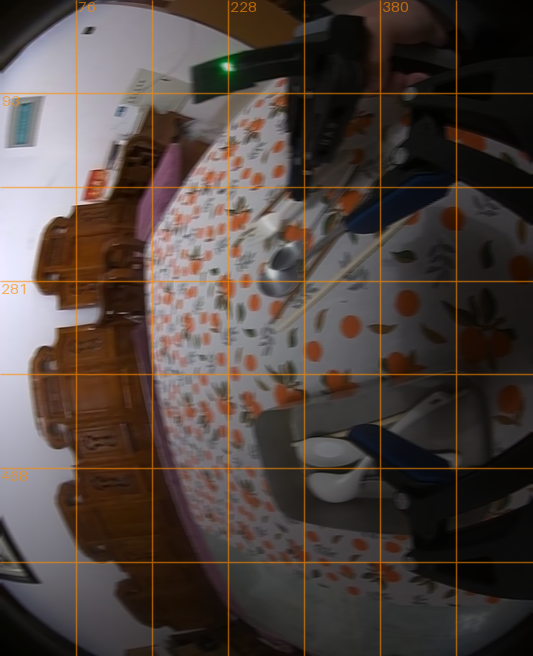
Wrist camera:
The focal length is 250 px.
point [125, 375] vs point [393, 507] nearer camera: point [393, 507]
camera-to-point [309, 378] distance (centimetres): 25.4
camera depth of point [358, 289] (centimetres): 21.4
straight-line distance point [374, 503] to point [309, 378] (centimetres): 14.5
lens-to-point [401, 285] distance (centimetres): 18.6
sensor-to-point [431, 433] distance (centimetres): 16.3
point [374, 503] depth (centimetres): 18.3
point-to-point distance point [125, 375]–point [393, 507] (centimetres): 125.1
